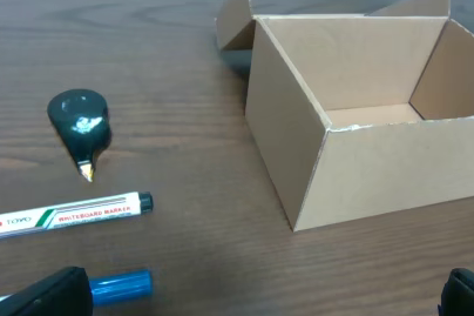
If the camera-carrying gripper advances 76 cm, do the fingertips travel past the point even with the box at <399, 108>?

Yes.

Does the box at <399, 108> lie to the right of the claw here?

Yes.

